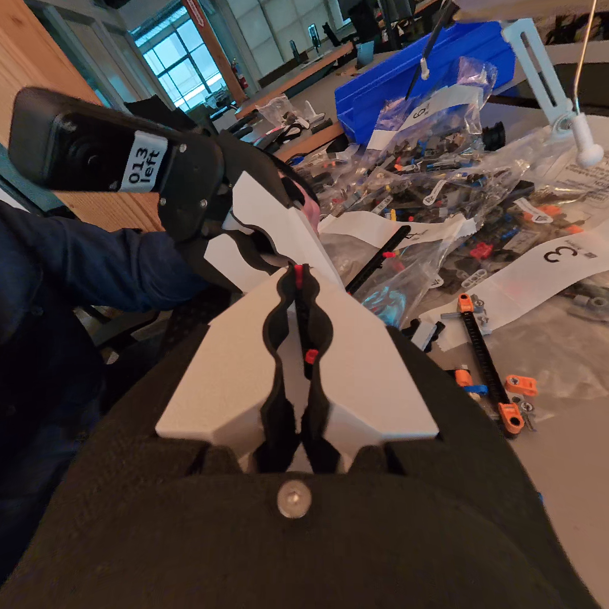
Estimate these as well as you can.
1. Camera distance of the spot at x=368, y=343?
About 8.8 cm.
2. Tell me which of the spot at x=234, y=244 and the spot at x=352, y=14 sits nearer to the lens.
The spot at x=234, y=244.
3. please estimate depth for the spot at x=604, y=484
About 14.8 cm.
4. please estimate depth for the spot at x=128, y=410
About 6.8 cm.
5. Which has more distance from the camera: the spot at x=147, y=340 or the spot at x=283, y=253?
The spot at x=147, y=340.
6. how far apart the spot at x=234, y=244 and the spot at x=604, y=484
About 23.0 cm.
